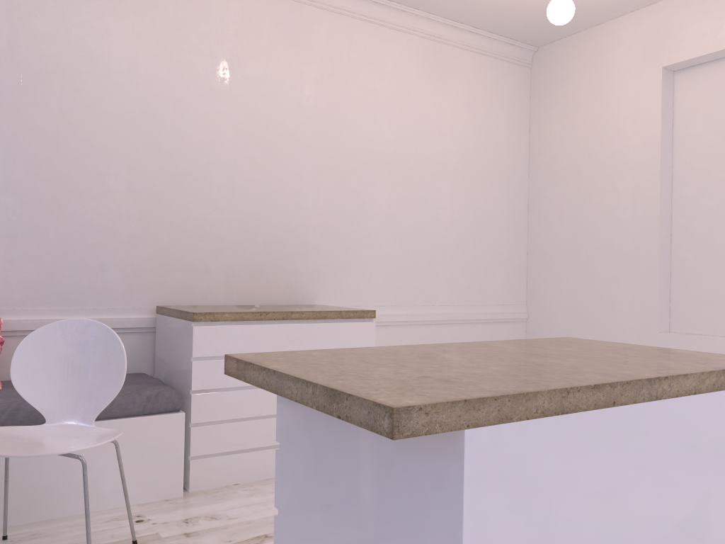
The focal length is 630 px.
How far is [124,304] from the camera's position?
3452 mm

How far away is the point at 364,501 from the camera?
116 centimetres

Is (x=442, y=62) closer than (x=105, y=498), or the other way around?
(x=105, y=498)

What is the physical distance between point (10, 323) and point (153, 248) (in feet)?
2.65

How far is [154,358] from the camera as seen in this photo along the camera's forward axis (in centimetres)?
354

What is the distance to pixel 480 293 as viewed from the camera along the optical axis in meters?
4.89

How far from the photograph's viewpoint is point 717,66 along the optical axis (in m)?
4.04

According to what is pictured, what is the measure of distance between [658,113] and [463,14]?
4.99 ft

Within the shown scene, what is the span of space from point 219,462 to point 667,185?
3366 millimetres

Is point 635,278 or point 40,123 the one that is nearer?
point 40,123

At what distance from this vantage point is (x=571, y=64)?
15.9 feet

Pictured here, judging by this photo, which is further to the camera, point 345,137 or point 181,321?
point 345,137

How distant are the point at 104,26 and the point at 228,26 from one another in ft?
2.35

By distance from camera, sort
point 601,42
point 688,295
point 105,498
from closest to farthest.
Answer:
point 105,498, point 688,295, point 601,42

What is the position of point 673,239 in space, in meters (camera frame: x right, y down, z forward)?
(2.11, -0.22, 4.26)

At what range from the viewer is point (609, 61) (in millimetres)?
4557

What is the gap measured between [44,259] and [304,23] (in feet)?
7.05

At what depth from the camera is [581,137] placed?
15.6 ft

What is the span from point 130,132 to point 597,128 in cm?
324

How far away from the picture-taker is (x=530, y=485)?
3.33ft

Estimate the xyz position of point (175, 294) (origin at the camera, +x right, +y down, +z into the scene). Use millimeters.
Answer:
(-1074, 128, 3601)

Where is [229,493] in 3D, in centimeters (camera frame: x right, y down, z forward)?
(-63, 104, 294)

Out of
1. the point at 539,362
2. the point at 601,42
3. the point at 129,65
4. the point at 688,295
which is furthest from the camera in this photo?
the point at 601,42
